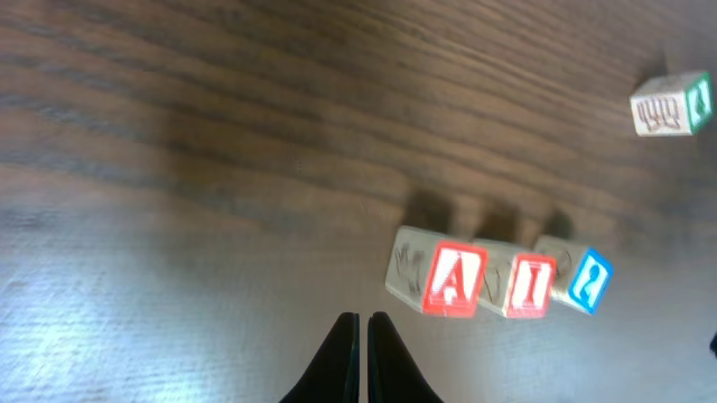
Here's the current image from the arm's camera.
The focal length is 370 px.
nearer of the block at x=670, y=102 and the cube at x=437, y=264 = The cube.
breadth of the cube at x=437, y=264 = 4.1 cm.
